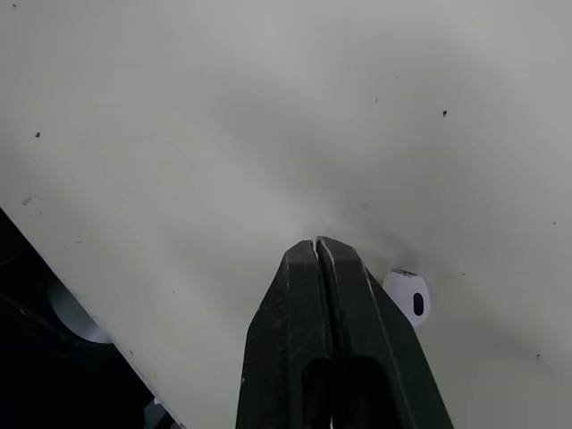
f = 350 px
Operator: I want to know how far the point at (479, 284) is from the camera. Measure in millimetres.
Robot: ~104 mm
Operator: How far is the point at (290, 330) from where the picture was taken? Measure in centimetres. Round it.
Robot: ~6 cm
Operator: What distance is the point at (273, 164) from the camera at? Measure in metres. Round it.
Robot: ~0.11 m
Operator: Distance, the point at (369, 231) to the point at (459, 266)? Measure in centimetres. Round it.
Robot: ~3 cm
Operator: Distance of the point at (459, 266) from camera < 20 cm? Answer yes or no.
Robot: Yes
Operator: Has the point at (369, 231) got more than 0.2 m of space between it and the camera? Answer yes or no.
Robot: No
